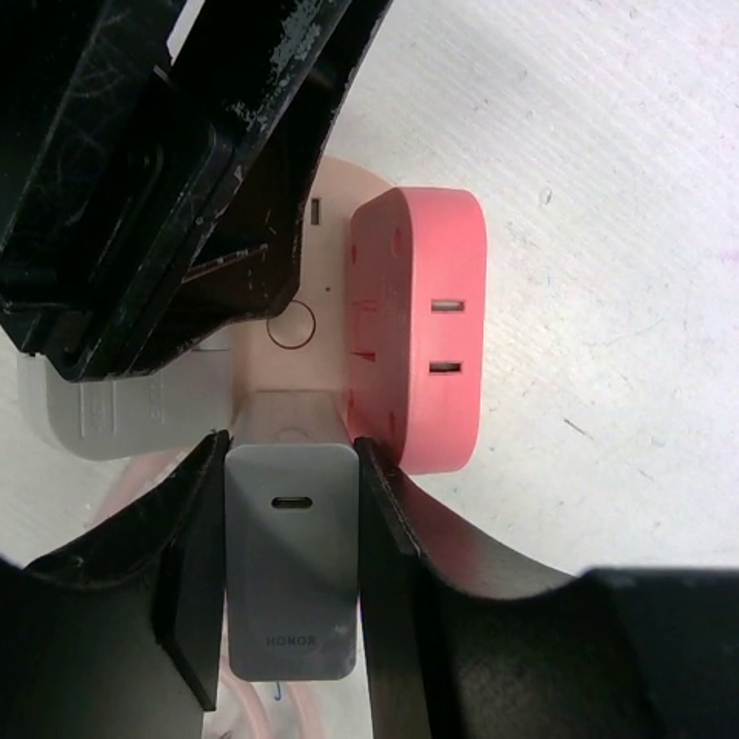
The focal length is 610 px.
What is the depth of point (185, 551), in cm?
8.2
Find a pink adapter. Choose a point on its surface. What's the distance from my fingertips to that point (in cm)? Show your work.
Where the fingertips would meet: pixel (292, 452), depth ≈ 14.9 cm
Pink adapter: pixel (417, 250), depth ≈ 12.5 cm
Ahead = object depth - fingertip depth = 12.5 - 14.9 = -2.4 cm
Right of the fingertips ≈ 2.6 cm
Down from the fingertips ≈ -4.4 cm
Straight-line distance = √(ahead² + right² + down²) = √((-2.4)² + 2.6² + (-4.4)²) = 5.6 cm
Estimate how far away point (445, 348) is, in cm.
12.8
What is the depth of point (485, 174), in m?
0.207
